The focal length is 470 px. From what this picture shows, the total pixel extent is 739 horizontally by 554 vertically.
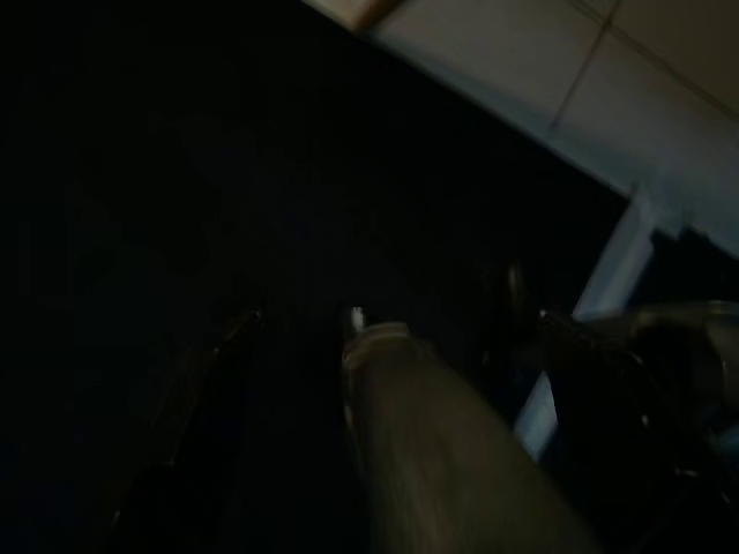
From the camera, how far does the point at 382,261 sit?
552 mm

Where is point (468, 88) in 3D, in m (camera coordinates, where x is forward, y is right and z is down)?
(0.572, 0.119, -0.231)

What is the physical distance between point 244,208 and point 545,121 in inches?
15.96

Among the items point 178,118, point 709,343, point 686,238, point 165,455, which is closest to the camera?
point 165,455

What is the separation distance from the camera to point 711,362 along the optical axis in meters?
0.316

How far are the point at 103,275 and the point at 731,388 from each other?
1.796 ft

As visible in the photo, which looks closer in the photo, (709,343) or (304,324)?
(709,343)

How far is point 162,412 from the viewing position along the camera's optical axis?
73 millimetres

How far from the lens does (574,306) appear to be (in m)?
0.637

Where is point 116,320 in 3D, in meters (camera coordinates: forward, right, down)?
(0.480, -0.266, 0.047)

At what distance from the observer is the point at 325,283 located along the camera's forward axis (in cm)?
53.4

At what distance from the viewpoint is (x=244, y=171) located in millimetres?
504

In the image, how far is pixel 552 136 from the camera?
2.022 feet

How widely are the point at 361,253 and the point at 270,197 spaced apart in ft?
0.396

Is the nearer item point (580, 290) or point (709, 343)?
point (709, 343)

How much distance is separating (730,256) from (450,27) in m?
0.556

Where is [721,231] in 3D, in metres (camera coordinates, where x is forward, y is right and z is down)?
(0.703, 0.535, -0.066)

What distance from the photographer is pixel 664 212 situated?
67.7 centimetres

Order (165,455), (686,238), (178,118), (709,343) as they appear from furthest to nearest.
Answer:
1. (686,238)
2. (178,118)
3. (709,343)
4. (165,455)

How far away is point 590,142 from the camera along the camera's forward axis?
2.081 ft

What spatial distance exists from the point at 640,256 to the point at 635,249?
13 mm

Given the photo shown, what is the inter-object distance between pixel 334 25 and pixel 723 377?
1.605ft
